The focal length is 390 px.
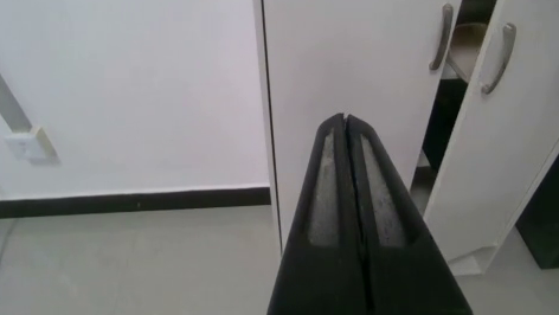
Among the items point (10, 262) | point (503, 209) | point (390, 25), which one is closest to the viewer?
point (390, 25)

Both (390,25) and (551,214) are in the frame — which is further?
(551,214)

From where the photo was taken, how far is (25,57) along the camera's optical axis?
0.76 m

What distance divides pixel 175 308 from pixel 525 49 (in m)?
0.82

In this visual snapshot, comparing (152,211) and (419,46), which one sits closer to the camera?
(419,46)

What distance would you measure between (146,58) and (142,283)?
51.1 cm

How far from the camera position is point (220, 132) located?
89.3 centimetres

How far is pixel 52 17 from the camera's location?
0.71 metres

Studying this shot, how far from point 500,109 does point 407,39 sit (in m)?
0.17

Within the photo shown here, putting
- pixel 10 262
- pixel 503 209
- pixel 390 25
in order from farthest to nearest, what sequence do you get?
pixel 10 262, pixel 503 209, pixel 390 25

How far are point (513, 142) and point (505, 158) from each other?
3.3 centimetres

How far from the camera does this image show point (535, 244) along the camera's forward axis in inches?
34.62

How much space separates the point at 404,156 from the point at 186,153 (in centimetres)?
53.4

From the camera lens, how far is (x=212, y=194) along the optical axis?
102.5 cm

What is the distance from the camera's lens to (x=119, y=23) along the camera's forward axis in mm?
713

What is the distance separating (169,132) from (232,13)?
320 millimetres

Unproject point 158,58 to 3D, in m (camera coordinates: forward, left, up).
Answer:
(0.761, 0.230, 0.190)

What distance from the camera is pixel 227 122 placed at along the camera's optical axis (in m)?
0.87

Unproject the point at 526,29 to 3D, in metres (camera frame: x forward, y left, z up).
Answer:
(0.413, -0.280, 0.146)

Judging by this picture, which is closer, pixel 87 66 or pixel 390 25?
pixel 390 25

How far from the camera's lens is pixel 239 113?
855mm

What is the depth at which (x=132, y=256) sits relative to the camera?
982 mm

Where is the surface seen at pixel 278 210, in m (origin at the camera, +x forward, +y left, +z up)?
(0.665, 0.000, -0.088)
